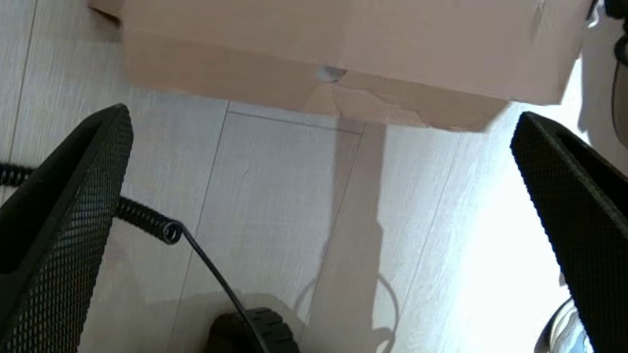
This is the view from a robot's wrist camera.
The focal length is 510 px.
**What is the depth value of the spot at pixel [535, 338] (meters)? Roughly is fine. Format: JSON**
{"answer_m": 1.20}

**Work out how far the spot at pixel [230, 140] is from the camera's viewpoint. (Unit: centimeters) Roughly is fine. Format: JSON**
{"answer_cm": 59}

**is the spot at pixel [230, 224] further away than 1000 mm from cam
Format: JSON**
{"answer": false}

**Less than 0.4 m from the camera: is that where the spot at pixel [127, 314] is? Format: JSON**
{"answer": false}

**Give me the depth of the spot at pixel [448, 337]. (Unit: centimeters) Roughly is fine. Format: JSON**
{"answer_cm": 99}

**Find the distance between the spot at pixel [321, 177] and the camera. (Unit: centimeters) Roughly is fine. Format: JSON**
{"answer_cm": 68}

